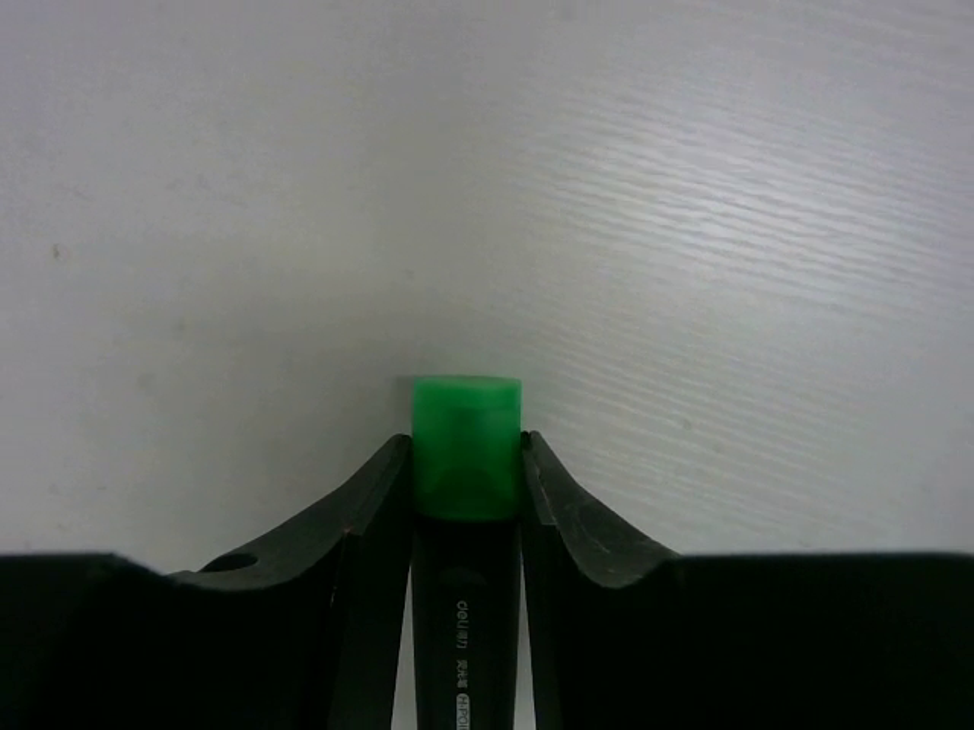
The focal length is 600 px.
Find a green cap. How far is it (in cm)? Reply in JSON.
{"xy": [464, 417], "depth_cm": 13.1}
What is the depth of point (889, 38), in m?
0.141
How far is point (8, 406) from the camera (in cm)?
16.2
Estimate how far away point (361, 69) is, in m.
0.147
